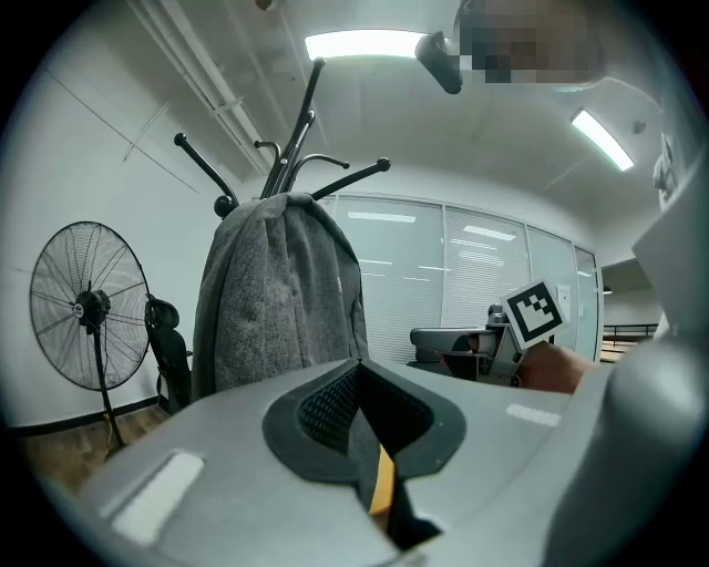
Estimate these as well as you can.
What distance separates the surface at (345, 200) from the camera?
roughly 1.56 m
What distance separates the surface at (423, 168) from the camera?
roughly 1.51 m
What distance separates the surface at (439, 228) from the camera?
roughly 1.43 m
